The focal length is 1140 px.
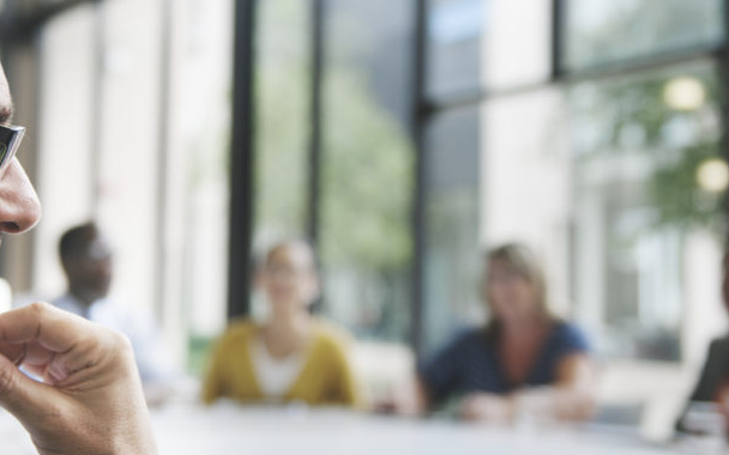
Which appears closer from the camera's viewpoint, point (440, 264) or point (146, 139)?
point (440, 264)

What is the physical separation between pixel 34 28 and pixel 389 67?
15.6ft

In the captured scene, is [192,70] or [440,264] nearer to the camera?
[440,264]

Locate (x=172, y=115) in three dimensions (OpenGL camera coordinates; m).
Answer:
(-1.27, 0.74, -7.42)

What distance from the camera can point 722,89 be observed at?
13.5ft

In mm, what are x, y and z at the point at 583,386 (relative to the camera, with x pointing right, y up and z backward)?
(759, -549, -4009)

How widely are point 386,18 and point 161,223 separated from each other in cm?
249

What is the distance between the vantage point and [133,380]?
1.20 m

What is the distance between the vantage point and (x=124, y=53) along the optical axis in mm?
8115

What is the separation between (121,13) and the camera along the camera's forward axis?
8182mm

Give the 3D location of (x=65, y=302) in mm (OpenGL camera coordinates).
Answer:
(-1034, -259, -3924)

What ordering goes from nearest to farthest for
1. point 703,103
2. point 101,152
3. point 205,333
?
point 703,103 < point 205,333 < point 101,152

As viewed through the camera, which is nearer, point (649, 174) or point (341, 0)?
point (649, 174)

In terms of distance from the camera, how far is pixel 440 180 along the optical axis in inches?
217

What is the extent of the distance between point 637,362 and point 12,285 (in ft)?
19.6

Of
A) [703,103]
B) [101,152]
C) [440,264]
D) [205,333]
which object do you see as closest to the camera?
[703,103]

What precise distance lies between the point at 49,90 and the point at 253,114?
3241 millimetres

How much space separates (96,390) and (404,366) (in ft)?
14.8

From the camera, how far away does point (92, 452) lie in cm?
113

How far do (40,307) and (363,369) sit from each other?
4669mm

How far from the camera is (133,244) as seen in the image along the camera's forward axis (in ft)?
25.3

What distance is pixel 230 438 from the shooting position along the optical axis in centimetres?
324

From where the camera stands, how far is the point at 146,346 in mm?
4546
